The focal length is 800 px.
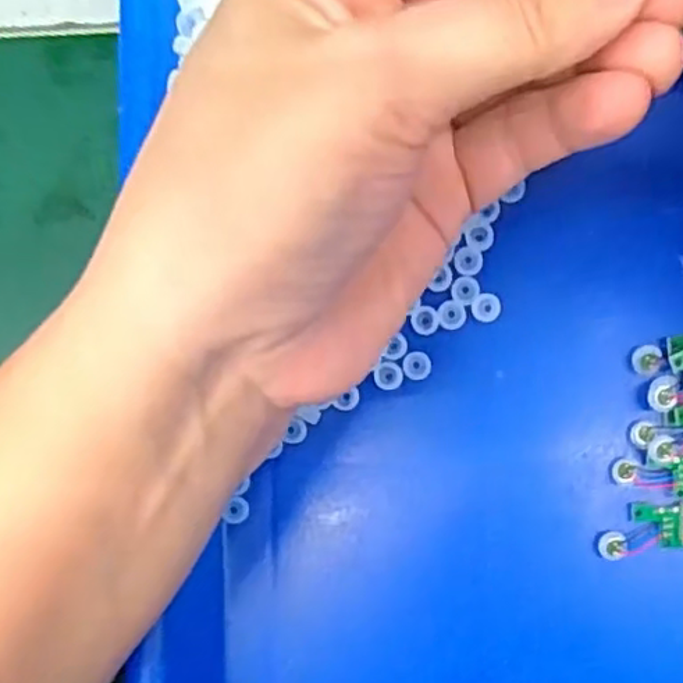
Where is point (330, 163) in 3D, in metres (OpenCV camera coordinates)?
(-0.001, -0.028, 0.138)

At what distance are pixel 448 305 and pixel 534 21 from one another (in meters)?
0.09

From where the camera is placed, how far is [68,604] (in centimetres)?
16.5

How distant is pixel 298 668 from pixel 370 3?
172 mm

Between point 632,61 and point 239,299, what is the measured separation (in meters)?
0.08

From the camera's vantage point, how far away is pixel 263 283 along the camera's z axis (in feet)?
0.47

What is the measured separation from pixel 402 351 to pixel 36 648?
11.7 cm

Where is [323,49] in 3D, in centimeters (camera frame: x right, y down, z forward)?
(-0.2, -4.5, 13.7)

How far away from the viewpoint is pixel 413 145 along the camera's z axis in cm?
14.3

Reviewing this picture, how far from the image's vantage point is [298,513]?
231 mm

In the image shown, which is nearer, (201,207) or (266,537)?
(201,207)

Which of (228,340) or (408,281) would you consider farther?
(408,281)

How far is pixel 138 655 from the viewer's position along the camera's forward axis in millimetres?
204

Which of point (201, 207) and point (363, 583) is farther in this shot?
point (363, 583)

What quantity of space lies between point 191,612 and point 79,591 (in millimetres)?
58

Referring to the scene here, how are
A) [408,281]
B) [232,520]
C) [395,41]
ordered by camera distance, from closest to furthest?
[395,41] < [408,281] < [232,520]

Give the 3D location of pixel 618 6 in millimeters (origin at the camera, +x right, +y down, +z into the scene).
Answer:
(49, -58, 146)

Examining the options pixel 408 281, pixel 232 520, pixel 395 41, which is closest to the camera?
pixel 395 41

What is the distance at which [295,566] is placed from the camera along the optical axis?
230 mm

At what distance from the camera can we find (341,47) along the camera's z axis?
0.14 m

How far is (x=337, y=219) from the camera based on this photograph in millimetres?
142

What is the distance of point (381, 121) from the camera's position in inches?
5.42
